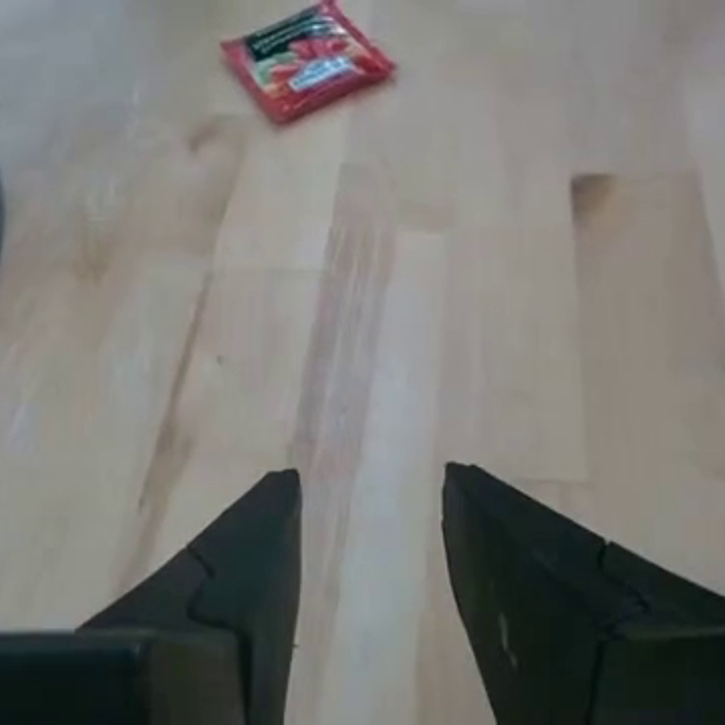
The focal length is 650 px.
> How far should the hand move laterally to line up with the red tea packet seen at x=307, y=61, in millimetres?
11 mm to the left
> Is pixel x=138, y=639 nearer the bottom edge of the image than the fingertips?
yes
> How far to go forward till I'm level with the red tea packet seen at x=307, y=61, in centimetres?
25.9 cm
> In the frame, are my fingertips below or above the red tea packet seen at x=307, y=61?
below
